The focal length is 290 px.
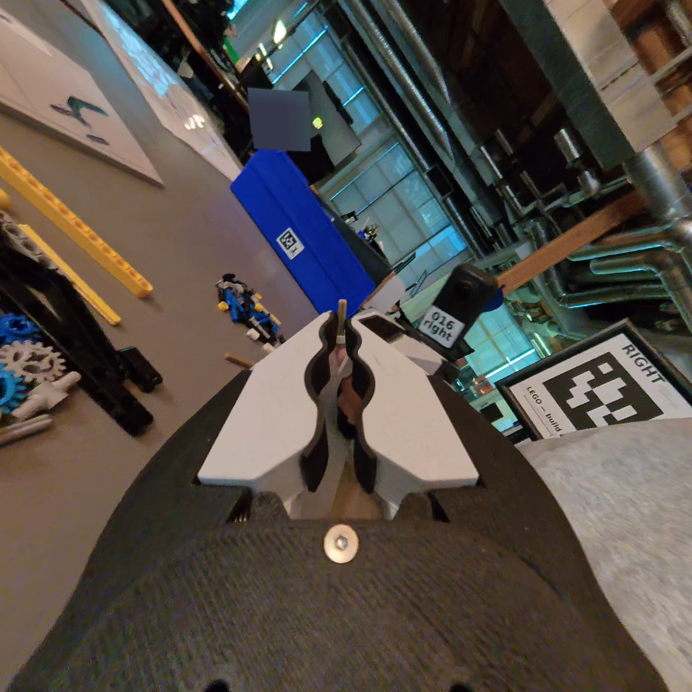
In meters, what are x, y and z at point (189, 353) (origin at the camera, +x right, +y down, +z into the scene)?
(-0.096, 0.005, 0.178)

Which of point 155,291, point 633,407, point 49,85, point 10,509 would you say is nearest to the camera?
point 10,509

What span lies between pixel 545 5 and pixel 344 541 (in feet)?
10.319

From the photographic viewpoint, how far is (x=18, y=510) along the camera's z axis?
0.275 feet

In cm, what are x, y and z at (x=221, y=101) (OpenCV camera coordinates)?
(-86.4, -169.9, 201.4)

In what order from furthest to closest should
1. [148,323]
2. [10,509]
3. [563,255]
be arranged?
[563,255] → [148,323] → [10,509]

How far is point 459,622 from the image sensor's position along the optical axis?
1.65 inches

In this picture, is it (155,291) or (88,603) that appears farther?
(155,291)

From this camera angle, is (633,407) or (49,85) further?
(633,407)

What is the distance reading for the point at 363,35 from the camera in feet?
15.143

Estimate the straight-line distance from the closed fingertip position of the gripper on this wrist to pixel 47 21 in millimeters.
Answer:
412

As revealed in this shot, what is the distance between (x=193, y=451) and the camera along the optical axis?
0.070 m

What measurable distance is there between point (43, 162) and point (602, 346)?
2.981ft

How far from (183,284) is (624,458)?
0.389m

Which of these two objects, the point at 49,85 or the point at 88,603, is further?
the point at 49,85

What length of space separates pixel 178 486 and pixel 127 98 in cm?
45.1

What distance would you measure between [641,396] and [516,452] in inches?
31.39

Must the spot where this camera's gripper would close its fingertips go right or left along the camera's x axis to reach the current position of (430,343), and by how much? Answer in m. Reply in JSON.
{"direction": "right", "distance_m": 0.078}

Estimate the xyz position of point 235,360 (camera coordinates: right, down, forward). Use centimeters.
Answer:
(-8.0, 1.1, 21.0)

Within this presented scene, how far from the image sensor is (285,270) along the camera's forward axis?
0.466 metres

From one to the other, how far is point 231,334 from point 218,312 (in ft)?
0.066

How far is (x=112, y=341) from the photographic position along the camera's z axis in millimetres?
139

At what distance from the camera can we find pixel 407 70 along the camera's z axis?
14.153 ft

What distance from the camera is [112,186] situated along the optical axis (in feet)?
0.685

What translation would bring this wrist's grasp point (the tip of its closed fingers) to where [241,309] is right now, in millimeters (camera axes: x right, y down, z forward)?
(-92, -18, 103)

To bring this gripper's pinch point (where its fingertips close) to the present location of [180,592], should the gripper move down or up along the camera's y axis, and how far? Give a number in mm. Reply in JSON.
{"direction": "down", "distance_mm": 52}

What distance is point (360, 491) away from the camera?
270mm
